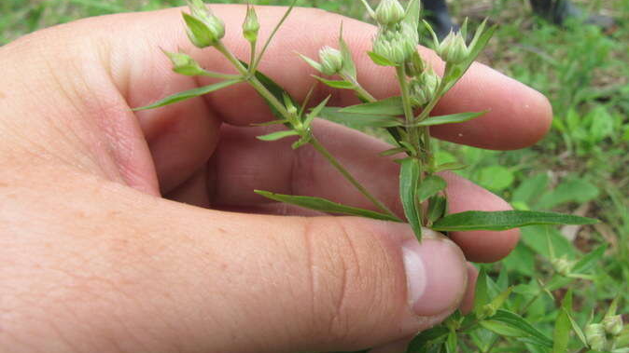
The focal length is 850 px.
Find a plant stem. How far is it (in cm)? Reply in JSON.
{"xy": [351, 178], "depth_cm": 17.6}
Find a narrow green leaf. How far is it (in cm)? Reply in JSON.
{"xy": [504, 220], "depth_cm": 16.1}
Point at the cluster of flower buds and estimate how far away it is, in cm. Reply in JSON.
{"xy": [202, 23], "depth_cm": 15.6}
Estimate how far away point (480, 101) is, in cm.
21.9
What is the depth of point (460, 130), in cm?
22.7
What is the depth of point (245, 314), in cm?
16.6
